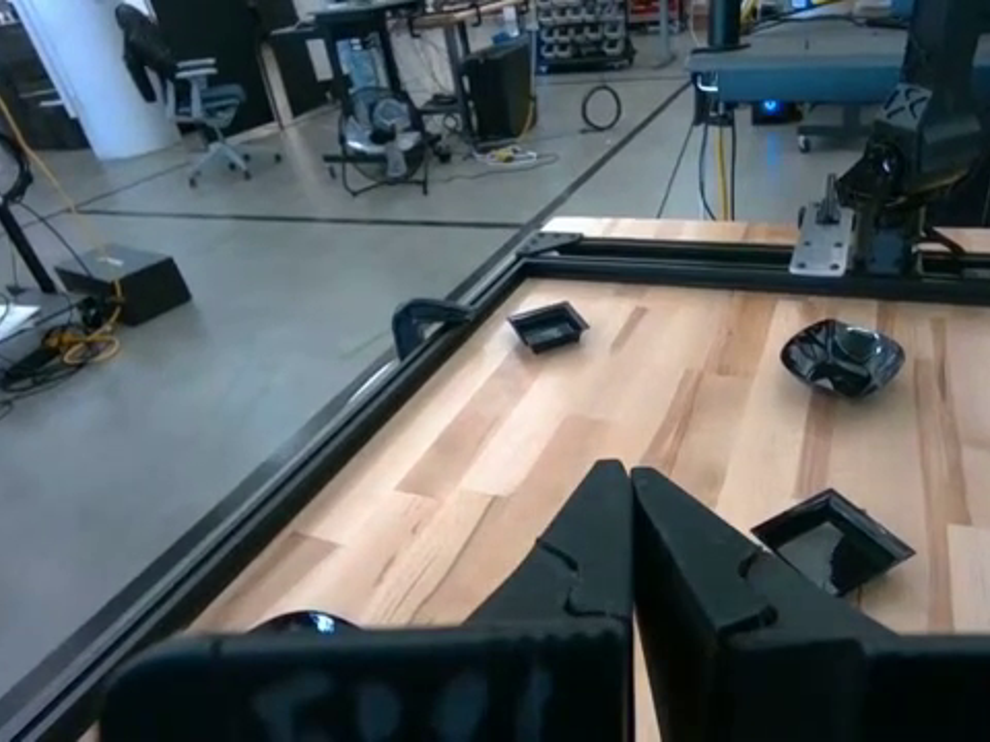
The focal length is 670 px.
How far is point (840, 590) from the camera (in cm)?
34.8
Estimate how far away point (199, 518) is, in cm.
180.3
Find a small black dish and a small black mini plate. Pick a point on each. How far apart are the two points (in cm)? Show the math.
Small black dish: pixel (838, 357), depth ~ 50.0 cm
Small black mini plate: pixel (549, 326), depth ~ 62.2 cm
Offset across the image ~ 22.3 cm
Depth offset = 62.2 - 50.0 = 12.2 cm
Straight-line distance = sqrt(offset across the image**2 + depth offset**2) = sqrt(22.3**2 + 12.2**2) = 25.4 cm
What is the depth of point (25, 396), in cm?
248.8
